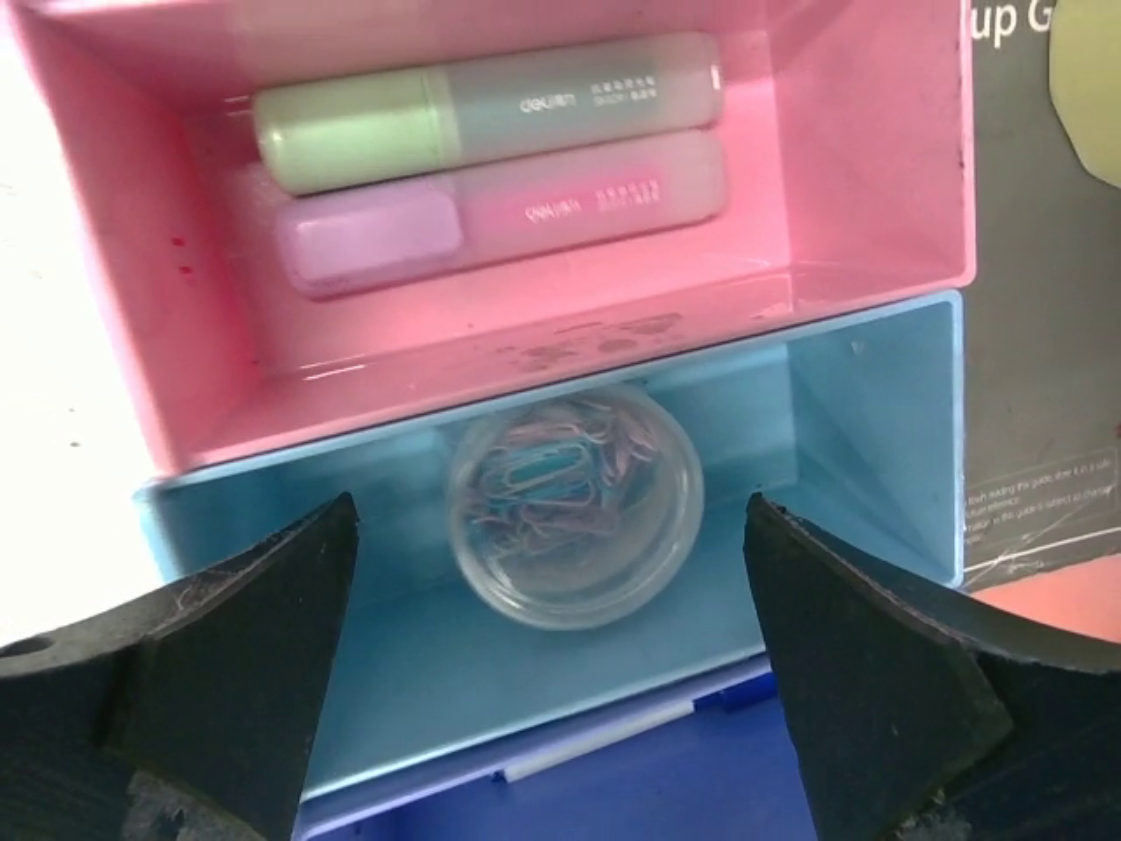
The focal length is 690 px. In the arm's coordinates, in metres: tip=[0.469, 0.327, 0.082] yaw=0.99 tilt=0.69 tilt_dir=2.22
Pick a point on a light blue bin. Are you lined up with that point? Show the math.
Light blue bin: at (831, 416)
Going straight down, the gripper lands at: (521, 482)
Gap right in the image ~ 0.095 m
Gap up in the image ~ 0.011 m
Image right, in the arm's axes = (cos(yaw), sin(yaw)) = (cos(0.99), sin(0.99)) = (0.549, 0.836)
Image up, in the arm's axes = (-sin(yaw), cos(yaw)) = (-0.836, 0.549)
Move = gap right * image right + gap up * image up = 0.095 * (0.549, 0.836) + 0.011 * (-0.836, 0.549) = (0.043, 0.085) m
Goal = tip + move = (0.469, 0.327) + (0.043, 0.085) = (0.512, 0.412) m
Distance to move = sqrt(0.043**2 + 0.085**2) = 0.095 m
Lined up (within 0.02 m)? 0.095 >= 0.02, so no
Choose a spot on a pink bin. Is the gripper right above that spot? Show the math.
Pink bin: at (843, 130)
Going straight down, the gripper lands at: (521, 482)
Gap right in the image ~ 0.084 m
Gap up in the image ~ 0.087 m
Image right, in the arm's axes = (cos(yaw), sin(yaw)) = (cos(0.99), sin(0.99)) = (0.549, 0.836)
Image up, in the arm's axes = (-sin(yaw), cos(yaw)) = (-0.836, 0.549)
Move = gap right * image right + gap up * image up = 0.084 * (0.549, 0.836) + 0.087 * (-0.836, 0.549) = (-0.027, 0.118) m
Goal = tip + move = (0.469, 0.327) + (-0.027, 0.118) = (0.442, 0.445) m
Distance to move = sqrt((-0.027)**2 + 0.118**2) = 0.121 m
Lined up (within 0.02 m)? 0.121 >= 0.02, so no
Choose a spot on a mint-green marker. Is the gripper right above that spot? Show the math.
Mint-green marker: at (379, 127)
Going straight down, the gripper lands at: (521, 482)
Gap right in the image ~ -0.030 m
Gap up in the image ~ 0.086 m
Image right, in the arm's axes = (cos(yaw), sin(yaw)) = (cos(0.99), sin(0.99)) = (0.549, 0.836)
Image up, in the arm's axes = (-sin(yaw), cos(yaw)) = (-0.836, 0.549)
Move = gap right * image right + gap up * image up = -0.030 * (0.549, 0.836) + 0.086 * (-0.836, 0.549) = (-0.088, 0.022) m
Goal = tip + move = (0.469, 0.327) + (-0.088, 0.022) = (0.381, 0.349) m
Distance to move = sqrt((-0.088)**2 + 0.022**2) = 0.091 m
Lined up (within 0.02 m)? 0.091 >= 0.02, so no
